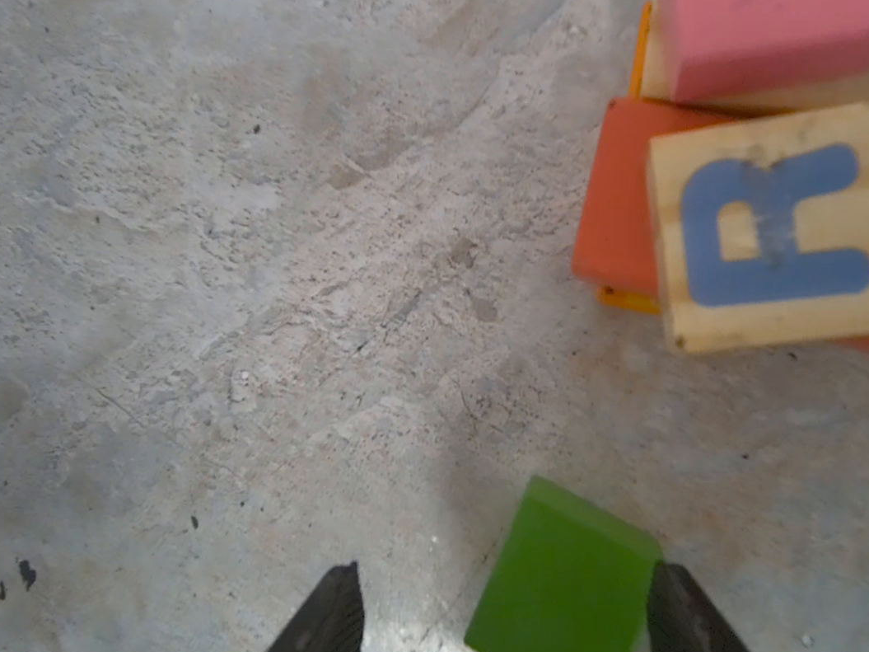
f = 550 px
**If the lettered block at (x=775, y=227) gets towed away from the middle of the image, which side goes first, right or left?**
Right

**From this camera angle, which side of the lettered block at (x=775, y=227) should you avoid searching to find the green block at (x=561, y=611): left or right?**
Right

